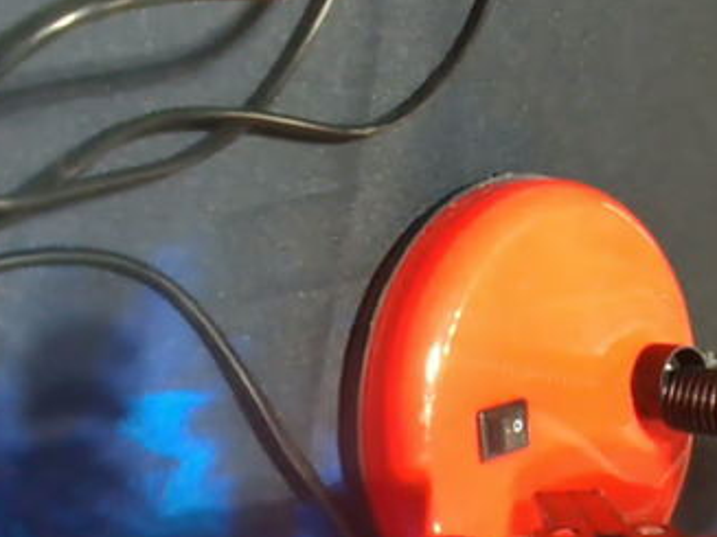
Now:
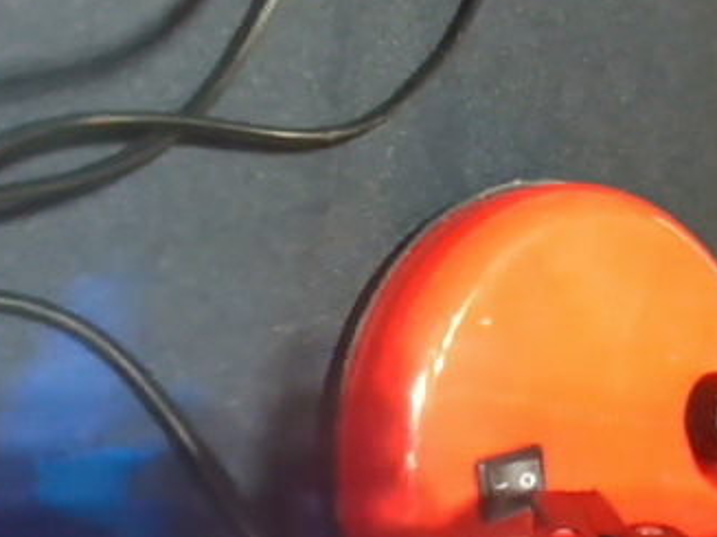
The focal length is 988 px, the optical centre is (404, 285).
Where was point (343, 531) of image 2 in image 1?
[361, 466]
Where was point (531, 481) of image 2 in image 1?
[519, 426]
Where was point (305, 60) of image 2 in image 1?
[345, 63]
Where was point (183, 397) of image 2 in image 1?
[238, 350]
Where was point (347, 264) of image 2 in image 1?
[369, 240]
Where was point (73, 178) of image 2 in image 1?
[174, 163]
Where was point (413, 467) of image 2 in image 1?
[428, 415]
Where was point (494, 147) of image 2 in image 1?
[488, 144]
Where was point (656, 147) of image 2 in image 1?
[613, 149]
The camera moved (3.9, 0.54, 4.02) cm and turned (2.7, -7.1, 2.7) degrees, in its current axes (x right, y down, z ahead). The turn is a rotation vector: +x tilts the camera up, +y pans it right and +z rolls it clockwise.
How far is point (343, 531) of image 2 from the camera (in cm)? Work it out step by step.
Same point in image 1: (361, 466)
Lens distortion: small
Corrected for the turn = (361, 466) rotated by (-2.7, 7.1, -2.7) degrees = (494, 514)
Shift in x = 494 - 343 = 151 px
Pixels from centre = 494 - 404 = 90 px
Depth = (focal length * move right - pixels from centre * move ahead) / shift = (988 * 3.9 - 90 * 4.02) / 151 = (3853.2 - 361.8) / 151 = 3491.4 / 151 = 23.1 cm
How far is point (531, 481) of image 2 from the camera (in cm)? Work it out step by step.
Same point in image 1: (519, 426)
Lens distortion: small
Corrected for the turn = (519, 426) rotated by (-2.7, 7.1, -2.7) degrees = (655, 469)
Shift in x = 655 - 531 = 124 px
Pixels from centre = 655 - 404 = 251 px
Depth = (focal length * move right - pixels from centre * move ahead) / shift = (988 * 3.9 - 251 * 4.02) / 124 = (3853.2 - 1009.02) / 124 = 2844.18 / 124 = 22.9 cm
